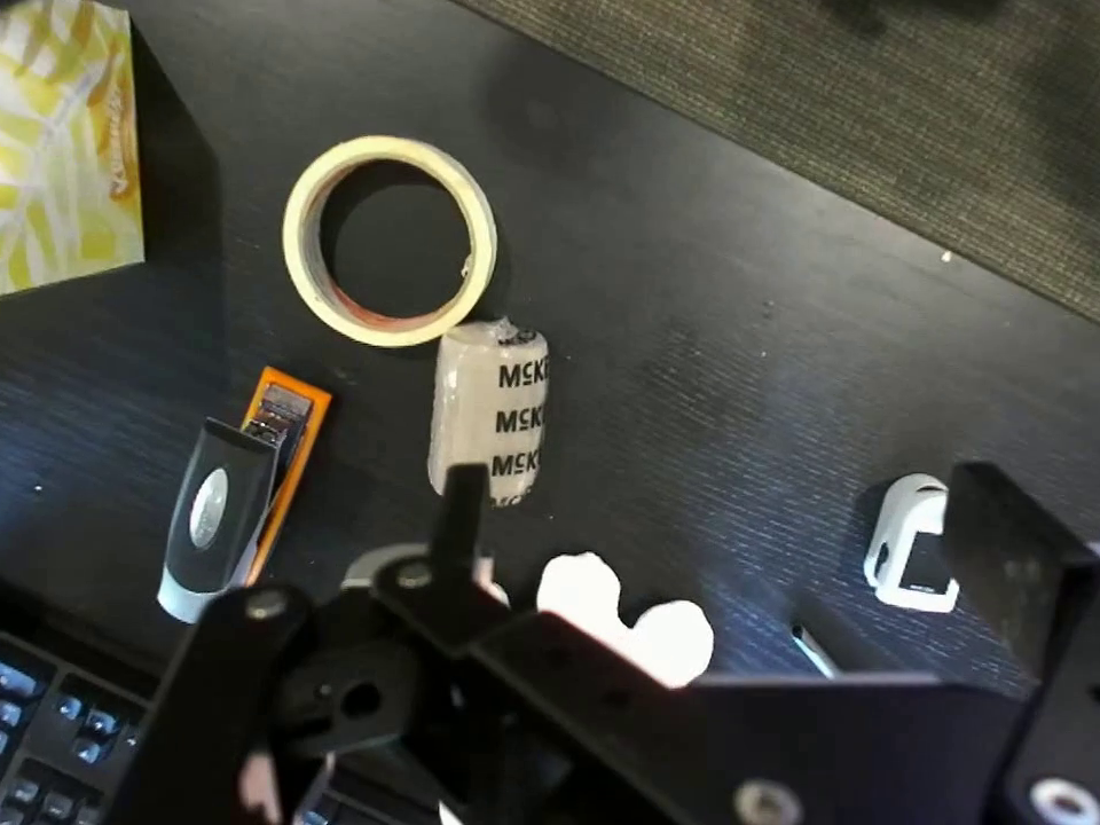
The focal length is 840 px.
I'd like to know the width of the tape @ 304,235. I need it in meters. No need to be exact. 0.09m.
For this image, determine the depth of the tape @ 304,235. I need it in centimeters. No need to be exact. 38cm.
